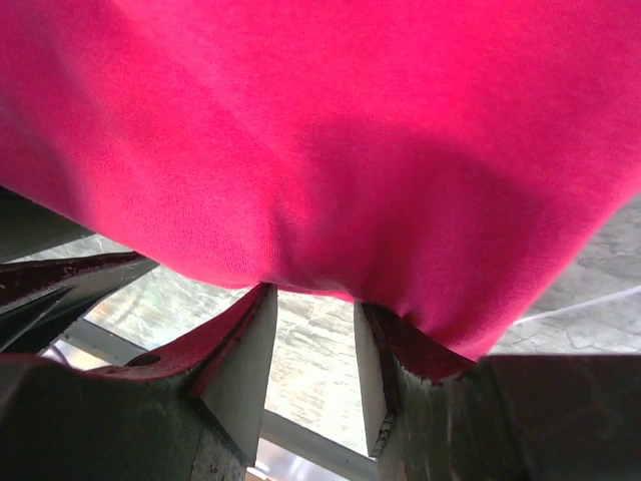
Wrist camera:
The range from the camera to the spot at (118, 299) is 295 mm.
A straight line from the spot at (240, 445) to the spot at (555, 43) would be 104 mm long.
By my estimate, the spot at (624, 339) is 122 mm from the camera.
The spot at (543, 162) and the spot at (83, 289) sit about 156 mm from each other.
Checking the spot at (240, 445) against the spot at (555, 43), the farther from the camera turns out to be the spot at (240, 445).
Checking the spot at (383, 43) against the spot at (83, 289), the farther from the camera turns out to be the spot at (83, 289).
